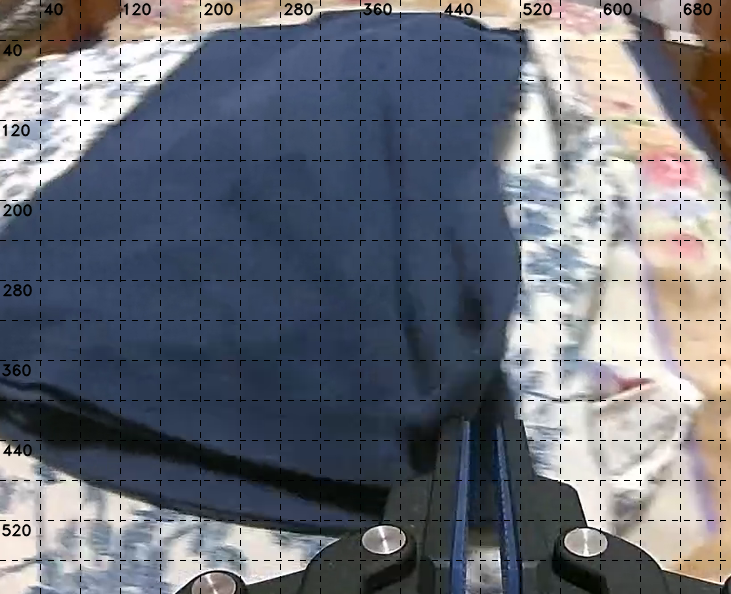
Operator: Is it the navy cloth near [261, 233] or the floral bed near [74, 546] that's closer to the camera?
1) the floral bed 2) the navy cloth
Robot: 1) the floral bed
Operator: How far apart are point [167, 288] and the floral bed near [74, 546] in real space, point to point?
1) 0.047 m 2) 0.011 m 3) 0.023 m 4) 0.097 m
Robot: 4) 0.097 m
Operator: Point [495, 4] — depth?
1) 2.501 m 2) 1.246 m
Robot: 2) 1.246 m
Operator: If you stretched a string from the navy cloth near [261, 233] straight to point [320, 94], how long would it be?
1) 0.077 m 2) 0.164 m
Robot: 1) 0.077 m
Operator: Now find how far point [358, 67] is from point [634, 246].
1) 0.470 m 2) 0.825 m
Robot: 1) 0.470 m
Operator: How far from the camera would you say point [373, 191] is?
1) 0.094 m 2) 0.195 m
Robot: 2) 0.195 m
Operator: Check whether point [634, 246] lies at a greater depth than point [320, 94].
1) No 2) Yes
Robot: 2) Yes
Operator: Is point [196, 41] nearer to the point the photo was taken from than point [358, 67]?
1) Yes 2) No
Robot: 2) No
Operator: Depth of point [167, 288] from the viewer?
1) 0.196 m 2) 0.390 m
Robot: 1) 0.196 m
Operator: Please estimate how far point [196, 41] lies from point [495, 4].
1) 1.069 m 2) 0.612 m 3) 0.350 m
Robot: 1) 1.069 m
